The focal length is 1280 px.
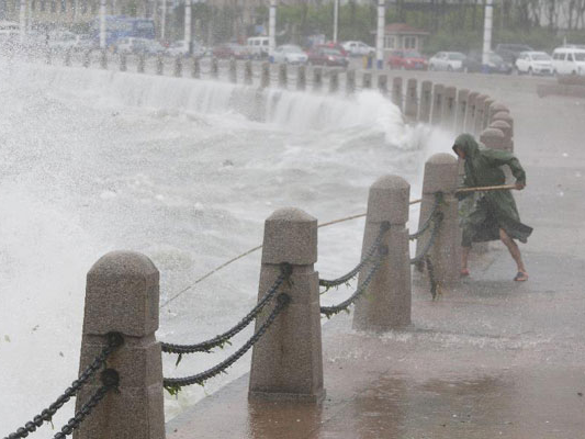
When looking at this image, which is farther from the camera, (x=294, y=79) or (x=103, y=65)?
(x=103, y=65)

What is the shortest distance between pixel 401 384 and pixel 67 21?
64.0 meters

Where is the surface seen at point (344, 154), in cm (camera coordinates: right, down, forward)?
(138, -174, 3419)

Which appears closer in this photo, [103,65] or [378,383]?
[378,383]

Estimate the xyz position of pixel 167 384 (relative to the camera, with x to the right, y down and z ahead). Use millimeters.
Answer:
(-586, 774, 5998)

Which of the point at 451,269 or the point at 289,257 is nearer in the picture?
the point at 289,257

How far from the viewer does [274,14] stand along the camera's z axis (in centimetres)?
7343

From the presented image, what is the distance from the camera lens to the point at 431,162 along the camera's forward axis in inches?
448

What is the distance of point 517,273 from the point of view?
1191 cm

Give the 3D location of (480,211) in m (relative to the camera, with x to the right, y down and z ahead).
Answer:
(1.76, -0.08, 11.98)

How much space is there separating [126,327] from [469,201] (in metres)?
7.65

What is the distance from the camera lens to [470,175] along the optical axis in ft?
39.0

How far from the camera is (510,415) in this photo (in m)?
7.34

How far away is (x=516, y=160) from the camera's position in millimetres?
11422

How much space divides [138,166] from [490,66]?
36.0 meters

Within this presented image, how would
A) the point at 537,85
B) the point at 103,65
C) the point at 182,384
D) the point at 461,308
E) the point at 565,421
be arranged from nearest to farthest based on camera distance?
the point at 182,384, the point at 565,421, the point at 461,308, the point at 537,85, the point at 103,65

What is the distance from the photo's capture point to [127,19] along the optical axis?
77462 mm

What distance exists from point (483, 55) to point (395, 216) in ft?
189

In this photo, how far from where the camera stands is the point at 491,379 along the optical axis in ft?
26.9

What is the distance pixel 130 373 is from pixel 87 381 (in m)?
0.22

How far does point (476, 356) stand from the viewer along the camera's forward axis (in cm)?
883

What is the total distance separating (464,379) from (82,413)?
11.6 ft

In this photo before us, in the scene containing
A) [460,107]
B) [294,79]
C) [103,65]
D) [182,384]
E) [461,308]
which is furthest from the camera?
[103,65]
